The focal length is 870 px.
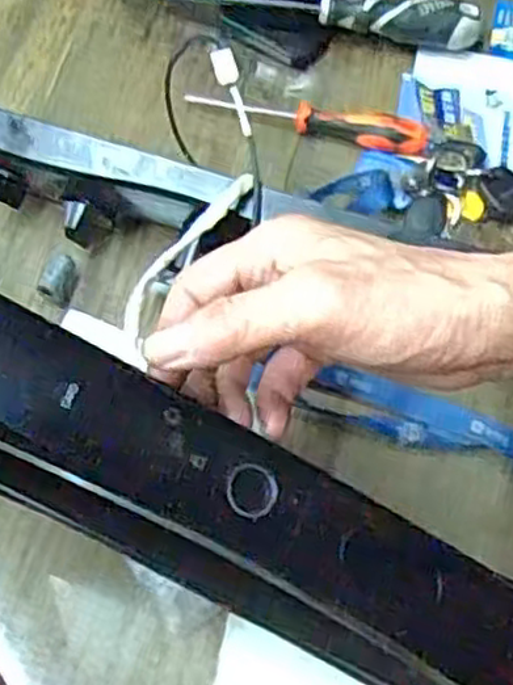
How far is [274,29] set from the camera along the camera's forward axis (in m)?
0.594

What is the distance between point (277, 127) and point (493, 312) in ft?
1.018

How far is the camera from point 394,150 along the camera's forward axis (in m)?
0.560

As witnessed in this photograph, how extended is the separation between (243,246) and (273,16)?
12.50 inches

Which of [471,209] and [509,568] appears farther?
[471,209]

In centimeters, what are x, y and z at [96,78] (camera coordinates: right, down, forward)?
(-11.3, -18.7, 59.6)

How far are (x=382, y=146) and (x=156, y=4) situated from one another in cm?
19.0

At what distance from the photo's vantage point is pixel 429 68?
0.604 metres

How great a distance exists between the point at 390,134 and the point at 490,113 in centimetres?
8.8

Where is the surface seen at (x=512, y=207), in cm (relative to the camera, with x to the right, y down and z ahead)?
(16.0, -8.5, 55.5)

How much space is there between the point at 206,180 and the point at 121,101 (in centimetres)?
16.6

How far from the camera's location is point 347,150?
1.864ft

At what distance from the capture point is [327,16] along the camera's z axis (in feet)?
1.934

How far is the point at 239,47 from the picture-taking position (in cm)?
59.6

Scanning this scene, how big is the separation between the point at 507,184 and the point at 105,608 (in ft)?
1.147

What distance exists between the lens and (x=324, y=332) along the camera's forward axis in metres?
0.291

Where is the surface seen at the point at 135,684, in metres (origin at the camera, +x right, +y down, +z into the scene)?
(-0.060, 0.167, 0.437)

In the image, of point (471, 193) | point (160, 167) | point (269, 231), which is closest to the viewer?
point (269, 231)

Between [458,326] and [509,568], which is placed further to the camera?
[509,568]

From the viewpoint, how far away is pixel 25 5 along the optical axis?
24.15 inches

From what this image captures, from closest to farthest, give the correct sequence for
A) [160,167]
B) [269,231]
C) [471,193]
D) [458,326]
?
[458,326] < [269,231] < [160,167] < [471,193]

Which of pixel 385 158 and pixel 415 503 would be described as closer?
pixel 415 503

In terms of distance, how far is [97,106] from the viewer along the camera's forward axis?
0.590 meters
